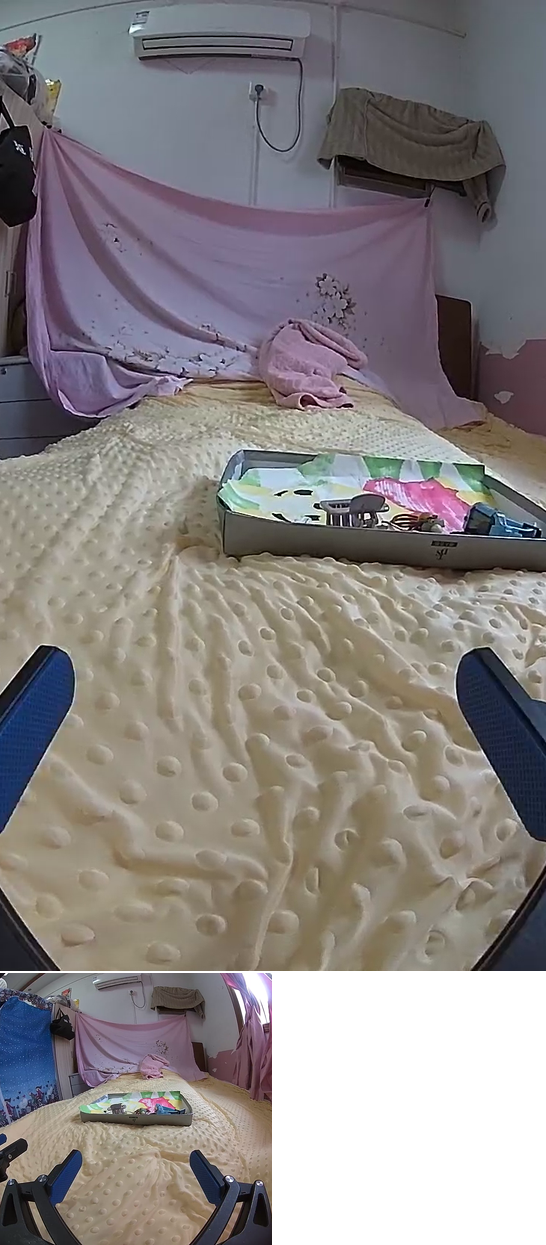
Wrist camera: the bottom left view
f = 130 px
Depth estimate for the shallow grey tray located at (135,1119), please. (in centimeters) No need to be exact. 35 centimeters.
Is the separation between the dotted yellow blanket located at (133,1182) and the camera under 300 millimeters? Yes.
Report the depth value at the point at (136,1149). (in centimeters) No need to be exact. 25 centimeters.
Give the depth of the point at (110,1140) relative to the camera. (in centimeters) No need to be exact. 28 centimeters.
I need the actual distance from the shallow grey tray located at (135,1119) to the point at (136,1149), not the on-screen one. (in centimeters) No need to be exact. 11 centimeters.
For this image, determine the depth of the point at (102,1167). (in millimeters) 202 millimeters.
